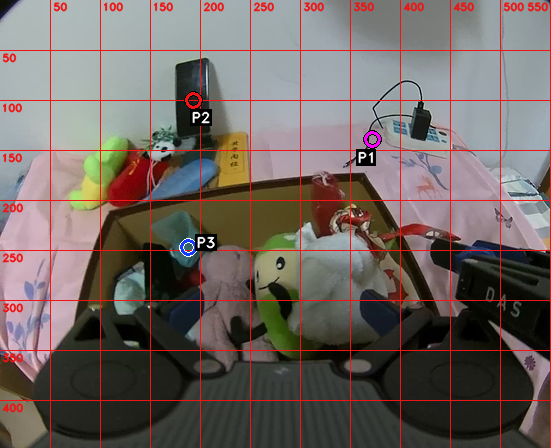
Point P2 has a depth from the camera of 43.7cm.
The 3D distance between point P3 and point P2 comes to 32.3cm.
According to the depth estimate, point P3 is 28.0cm from the camera.
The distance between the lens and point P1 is 55.2cm.
